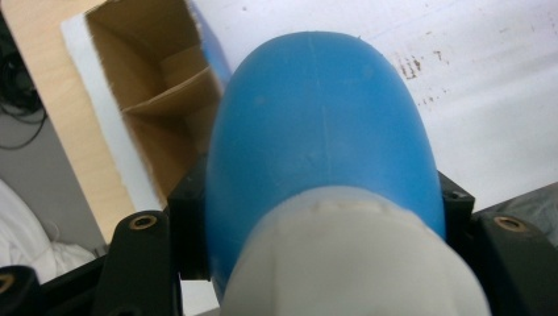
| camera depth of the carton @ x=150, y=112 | 12.5 inches. |
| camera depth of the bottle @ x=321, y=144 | 3.0 inches. |
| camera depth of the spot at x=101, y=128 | 18.0 inches. |
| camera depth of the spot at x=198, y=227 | 3.5 inches. |
